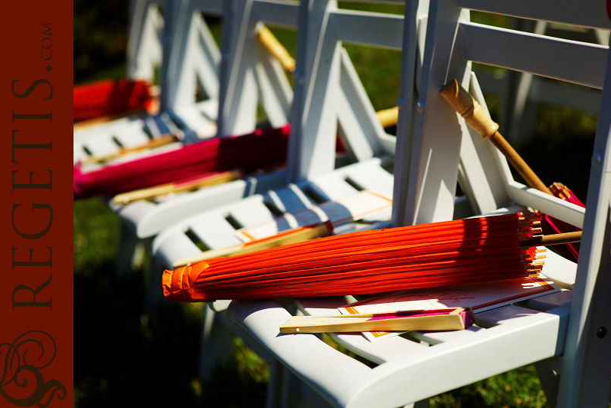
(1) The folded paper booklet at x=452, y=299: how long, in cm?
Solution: It measures roughly 23.6 centimeters.
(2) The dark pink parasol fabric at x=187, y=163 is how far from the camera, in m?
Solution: 1.491 meters, roughly.
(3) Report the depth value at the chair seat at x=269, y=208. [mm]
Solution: It's roughly 1415 millimeters from the lens.
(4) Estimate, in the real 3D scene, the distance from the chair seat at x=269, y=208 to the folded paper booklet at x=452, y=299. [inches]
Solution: They're about 19.0 inches apart.
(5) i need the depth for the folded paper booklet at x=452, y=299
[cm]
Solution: About 100.2 centimeters.
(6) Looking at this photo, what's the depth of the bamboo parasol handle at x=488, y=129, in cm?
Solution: Close to 108.1 centimeters.
